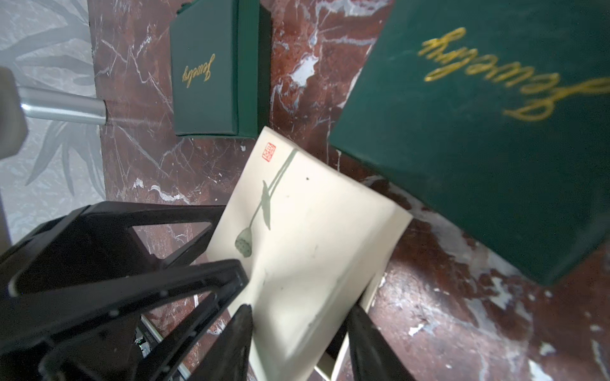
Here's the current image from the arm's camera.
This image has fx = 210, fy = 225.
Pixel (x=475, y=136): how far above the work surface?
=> 0.037 meters
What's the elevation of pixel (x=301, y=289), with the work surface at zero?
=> 0.059 meters
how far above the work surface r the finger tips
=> 0.053 meters
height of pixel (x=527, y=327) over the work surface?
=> 0.000 meters
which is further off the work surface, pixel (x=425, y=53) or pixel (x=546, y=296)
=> Pixel (x=425, y=53)
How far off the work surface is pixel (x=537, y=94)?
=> 0.037 meters
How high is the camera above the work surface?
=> 0.124 meters
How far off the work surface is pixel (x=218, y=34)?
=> 0.036 meters
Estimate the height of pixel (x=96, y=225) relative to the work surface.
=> 0.097 meters
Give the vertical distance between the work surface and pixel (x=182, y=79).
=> 0.035 meters
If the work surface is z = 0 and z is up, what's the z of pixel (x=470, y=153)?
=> 0.037 meters
